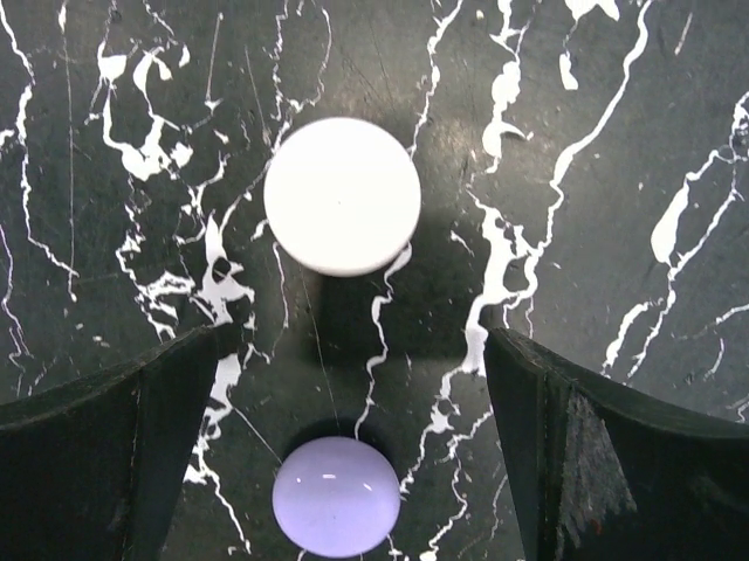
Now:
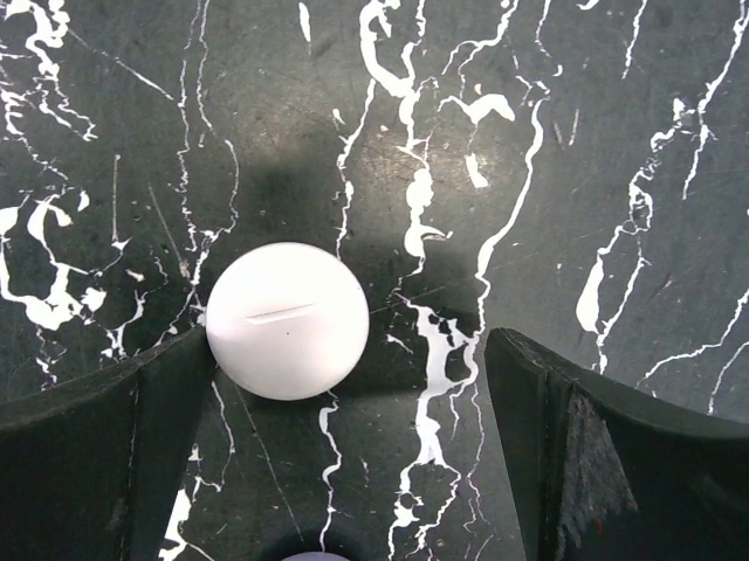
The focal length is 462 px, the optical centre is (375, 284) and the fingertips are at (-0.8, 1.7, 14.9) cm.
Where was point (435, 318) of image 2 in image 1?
[501, 222]
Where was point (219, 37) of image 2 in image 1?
out of view
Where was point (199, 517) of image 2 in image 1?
[247, 384]
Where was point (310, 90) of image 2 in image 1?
out of view
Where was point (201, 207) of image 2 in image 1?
[291, 76]
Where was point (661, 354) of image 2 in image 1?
[737, 300]
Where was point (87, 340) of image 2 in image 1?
[170, 194]
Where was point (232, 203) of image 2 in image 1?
[320, 76]
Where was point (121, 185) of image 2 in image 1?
[220, 45]
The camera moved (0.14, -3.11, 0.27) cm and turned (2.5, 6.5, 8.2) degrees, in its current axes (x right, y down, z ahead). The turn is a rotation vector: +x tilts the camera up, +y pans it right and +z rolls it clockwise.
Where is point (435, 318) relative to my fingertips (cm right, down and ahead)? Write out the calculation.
In image 1: (501, 222)
Lens distortion: small
Without the rotation = (501, 222) rotated by (-2.5, -6.5, -8.2) degrees = (437, 230)
Parallax in y = 230 − 318 = -88 px
Pixels from centre = 230 − 284 = -54 px
Depth = (focal length × move down − pixels from centre × move ahead) ÷ parallax = (462 × (-3.11) − (-54) × 0.27) ÷ (-88) = (-1436.82 − (-14.58)) ÷ (-88) = -1422.24 ÷ (-88) = 16.2 cm
Right of the camera = (x − centre x) × depth ÷ focal length = (435 − 375) × 16.2 ÷ 462 = 2.1 cm
Down from the camera = (y − centre y) × depth ÷ focal length = (318 − 284) × 16.2 ÷ 462 = 1.2 cm
Offset = (right, down, depth) − fingertips = (2.1, 1.2, 16.2) − (-0.8, 1.7, 14.9) = (2.9, -0.5, 1.3) cm
Between the fingers? maybe
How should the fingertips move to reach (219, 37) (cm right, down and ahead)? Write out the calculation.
In image 1: out of view, so can't triangulate
Depth by eye ≈ 13.3 cm
Right of the camera = (x − centre x) × depth ÷ focal length = (219 − 375) × 13.3 ÷ 462 = -4.5 cm
Down from the camera = (y − centre y) × depth ÷ focal length = (37 − 284) × 13.3 ÷ 462 = -7.1 cm
Offset = (right, down, depth) − fingertips = (-4.5, -7.1, 13.3) − (-0.8, 1.7, 14.9) = (-3.7, -8.8, -1.6) cm
Between the fingers? no
